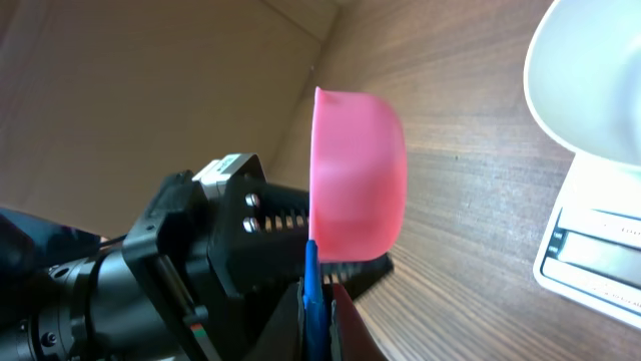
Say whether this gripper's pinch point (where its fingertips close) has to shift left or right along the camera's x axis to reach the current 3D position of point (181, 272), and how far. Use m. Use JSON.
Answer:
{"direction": "left", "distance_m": 0.052}

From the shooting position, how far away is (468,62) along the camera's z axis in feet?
1.312

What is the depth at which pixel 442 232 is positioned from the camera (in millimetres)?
340

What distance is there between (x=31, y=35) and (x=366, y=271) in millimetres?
831

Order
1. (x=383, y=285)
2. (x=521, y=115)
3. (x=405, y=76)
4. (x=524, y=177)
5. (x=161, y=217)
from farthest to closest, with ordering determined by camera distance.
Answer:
1. (x=405, y=76)
2. (x=383, y=285)
3. (x=521, y=115)
4. (x=524, y=177)
5. (x=161, y=217)

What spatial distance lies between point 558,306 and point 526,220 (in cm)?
7.0

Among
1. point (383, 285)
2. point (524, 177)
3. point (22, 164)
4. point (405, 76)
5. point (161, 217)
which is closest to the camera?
point (161, 217)

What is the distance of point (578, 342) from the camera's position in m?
0.216

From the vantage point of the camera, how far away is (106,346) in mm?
139

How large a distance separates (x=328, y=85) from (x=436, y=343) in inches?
23.06

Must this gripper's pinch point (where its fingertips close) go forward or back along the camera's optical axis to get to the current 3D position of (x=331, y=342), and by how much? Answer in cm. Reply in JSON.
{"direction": "back", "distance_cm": 2.4}

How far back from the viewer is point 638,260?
19.2 cm

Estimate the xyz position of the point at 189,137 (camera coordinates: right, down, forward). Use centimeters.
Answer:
(-30.5, -10.0, 77.6)

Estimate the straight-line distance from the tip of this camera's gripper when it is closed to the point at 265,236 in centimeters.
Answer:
4.1

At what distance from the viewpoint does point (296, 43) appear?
839mm

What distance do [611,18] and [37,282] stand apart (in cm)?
35.3

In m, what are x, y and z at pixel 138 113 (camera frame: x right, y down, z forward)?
(-0.402, -0.149, 0.727)

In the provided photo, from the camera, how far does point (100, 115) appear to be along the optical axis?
2.298 ft

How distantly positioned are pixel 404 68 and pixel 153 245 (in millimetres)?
484

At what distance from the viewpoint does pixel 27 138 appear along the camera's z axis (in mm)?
661

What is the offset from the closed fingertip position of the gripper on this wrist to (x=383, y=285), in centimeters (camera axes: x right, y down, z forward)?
(7.8, 9.0, 28.9)

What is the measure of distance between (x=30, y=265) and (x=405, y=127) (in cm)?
41.7

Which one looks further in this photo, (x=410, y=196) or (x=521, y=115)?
(x=410, y=196)

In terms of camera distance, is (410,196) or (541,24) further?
(410,196)

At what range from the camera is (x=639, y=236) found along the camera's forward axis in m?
0.194

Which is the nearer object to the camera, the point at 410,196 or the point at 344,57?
the point at 410,196

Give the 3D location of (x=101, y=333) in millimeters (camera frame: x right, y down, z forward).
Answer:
(-92, 66, 137)
